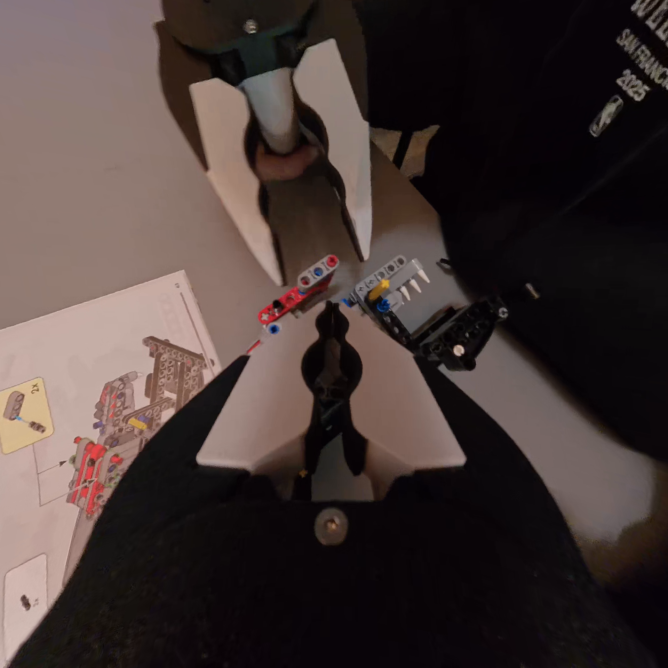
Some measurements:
Determine whether the point at column 98, row 422 or the point at column 108, row 238 is closer to the camera.
Answer:
The point at column 98, row 422.
Say how far the point at column 151, row 308 is from the point at column 98, row 422.
Answer:
0.077 meters.
Which has the larger distance to the camera, the point at column 37, row 88 or the point at column 151, row 308?
Answer:
The point at column 37, row 88.
